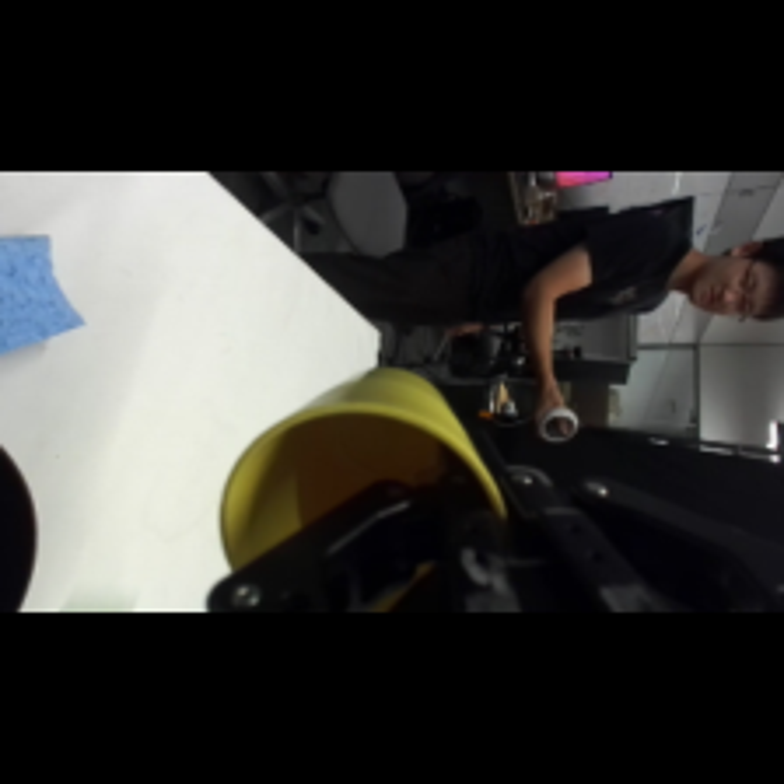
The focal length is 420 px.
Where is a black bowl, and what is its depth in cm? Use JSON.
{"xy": [8, 526], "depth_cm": 21.9}
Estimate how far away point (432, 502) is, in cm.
11.0
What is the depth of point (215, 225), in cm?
39.9
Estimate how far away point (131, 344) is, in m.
0.331
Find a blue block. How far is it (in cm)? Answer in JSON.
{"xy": [33, 295], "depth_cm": 23.9}
